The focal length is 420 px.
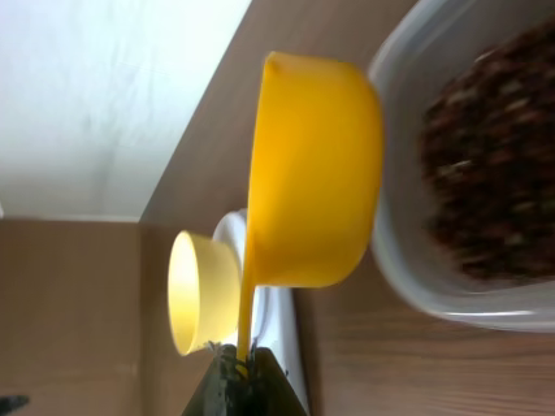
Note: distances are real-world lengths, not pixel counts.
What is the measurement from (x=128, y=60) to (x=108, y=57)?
0.087 ft

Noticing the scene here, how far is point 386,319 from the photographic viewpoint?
0.908 feet

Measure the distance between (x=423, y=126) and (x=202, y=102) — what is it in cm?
55.3

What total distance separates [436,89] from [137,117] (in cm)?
63.4

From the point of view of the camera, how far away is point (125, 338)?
1.109 metres

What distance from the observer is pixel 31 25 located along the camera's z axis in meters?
0.507

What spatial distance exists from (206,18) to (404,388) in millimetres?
477

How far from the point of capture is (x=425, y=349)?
0.810 ft

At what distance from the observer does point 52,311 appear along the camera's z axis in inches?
41.71

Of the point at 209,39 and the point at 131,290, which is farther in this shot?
the point at 131,290

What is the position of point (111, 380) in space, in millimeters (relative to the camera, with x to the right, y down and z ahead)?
(-432, 447, 1060)

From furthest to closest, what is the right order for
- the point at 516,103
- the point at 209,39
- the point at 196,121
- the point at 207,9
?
1. the point at 196,121
2. the point at 209,39
3. the point at 207,9
4. the point at 516,103

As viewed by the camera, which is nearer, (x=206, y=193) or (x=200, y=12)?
(x=200, y=12)

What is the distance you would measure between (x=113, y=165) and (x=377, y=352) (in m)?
0.759

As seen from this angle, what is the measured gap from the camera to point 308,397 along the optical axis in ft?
1.162

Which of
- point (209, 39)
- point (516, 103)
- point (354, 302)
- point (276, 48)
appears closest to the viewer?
point (516, 103)

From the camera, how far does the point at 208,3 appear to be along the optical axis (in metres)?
0.510

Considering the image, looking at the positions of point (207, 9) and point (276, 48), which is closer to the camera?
point (276, 48)

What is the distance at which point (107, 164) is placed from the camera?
0.878 metres

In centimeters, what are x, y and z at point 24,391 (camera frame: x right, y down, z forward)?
(-61.5, 44.6, 97.4)

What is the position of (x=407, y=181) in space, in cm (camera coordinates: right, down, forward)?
(5.6, -1.2, 18.7)

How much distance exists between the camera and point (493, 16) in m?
0.159

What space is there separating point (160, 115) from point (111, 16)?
0.229m
